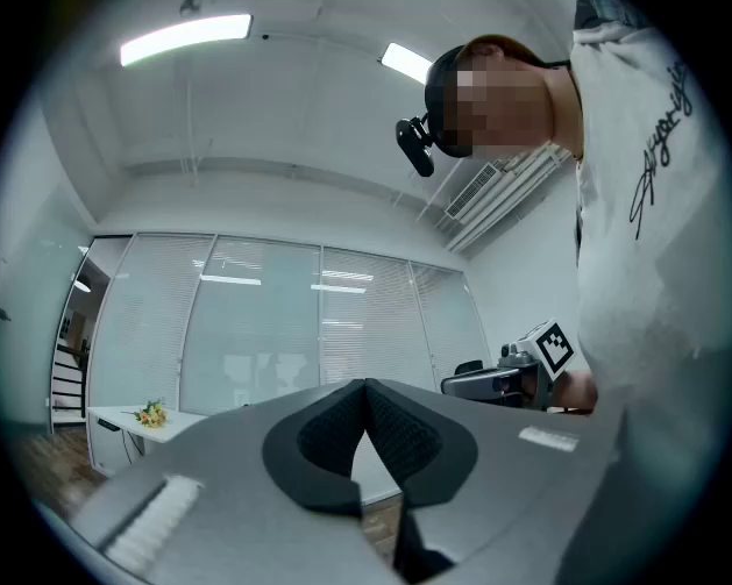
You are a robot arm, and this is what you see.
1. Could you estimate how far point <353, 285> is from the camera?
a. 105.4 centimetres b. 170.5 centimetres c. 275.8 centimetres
b
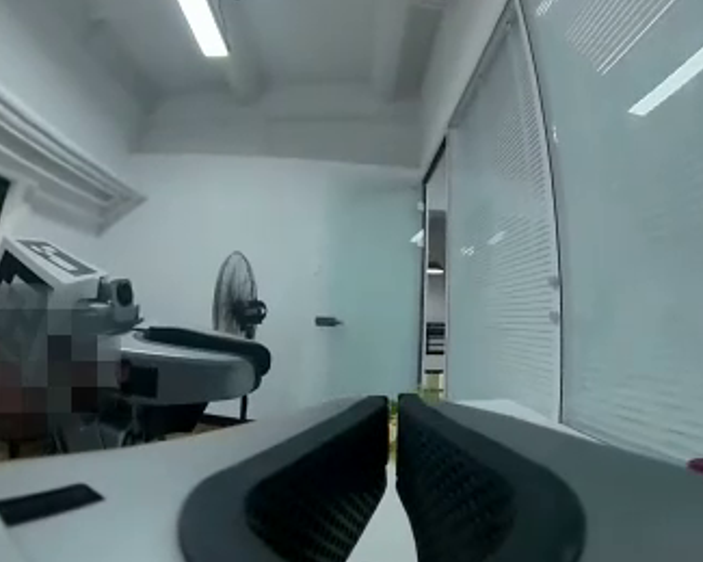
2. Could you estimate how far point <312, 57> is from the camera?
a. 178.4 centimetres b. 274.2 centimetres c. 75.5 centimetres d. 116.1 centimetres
b
